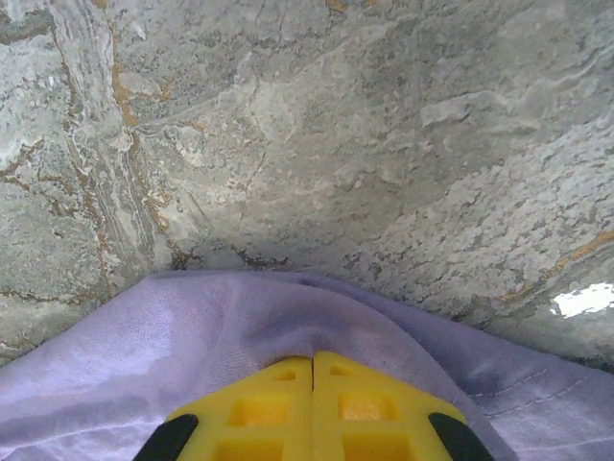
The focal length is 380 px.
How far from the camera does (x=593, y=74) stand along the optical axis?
8.1 cm

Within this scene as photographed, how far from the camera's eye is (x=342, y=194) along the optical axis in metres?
0.107

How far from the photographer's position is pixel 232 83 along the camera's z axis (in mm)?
103

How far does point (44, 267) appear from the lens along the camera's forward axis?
15.3cm

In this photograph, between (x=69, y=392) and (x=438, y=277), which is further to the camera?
(x=69, y=392)

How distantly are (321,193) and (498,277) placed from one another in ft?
0.179

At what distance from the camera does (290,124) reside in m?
0.104

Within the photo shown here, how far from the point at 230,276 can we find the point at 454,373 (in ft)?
0.242

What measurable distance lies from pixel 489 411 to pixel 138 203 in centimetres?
13.2

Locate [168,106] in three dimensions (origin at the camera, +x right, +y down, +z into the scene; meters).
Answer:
(-0.042, -0.037, 0.111)

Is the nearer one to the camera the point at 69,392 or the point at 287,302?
the point at 287,302

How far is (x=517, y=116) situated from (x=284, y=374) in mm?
80

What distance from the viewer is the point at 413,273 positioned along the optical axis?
4.35 inches

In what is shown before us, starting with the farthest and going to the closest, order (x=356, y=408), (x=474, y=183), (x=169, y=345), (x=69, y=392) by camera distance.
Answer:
(x=69, y=392)
(x=169, y=345)
(x=474, y=183)
(x=356, y=408)

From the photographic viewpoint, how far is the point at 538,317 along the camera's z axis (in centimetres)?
10.5

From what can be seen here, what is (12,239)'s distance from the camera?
15.2 cm

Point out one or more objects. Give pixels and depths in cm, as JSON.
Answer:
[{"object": "lavender shirt", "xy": [240, 336], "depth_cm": 10.7}]

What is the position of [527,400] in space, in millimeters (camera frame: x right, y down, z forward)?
(65, 50, 110)
